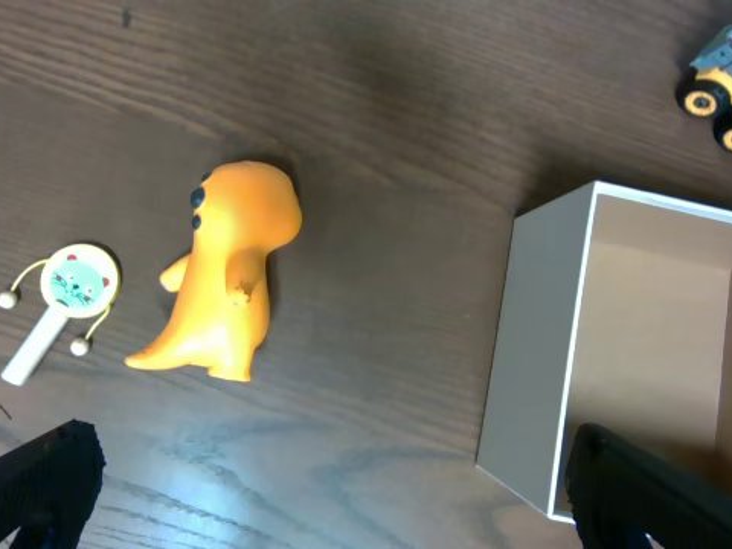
**If the camera turned away from the small white rattle toy near (81, 272) by mistake, from which edge of the view would the small white rattle toy near (81, 272) leave, right or left?**
left

**If the small white rattle toy near (81, 272) and the orange toy near (247, 221) swapped places, would the small white rattle toy near (81, 272) end up farther left in the picture?**
no

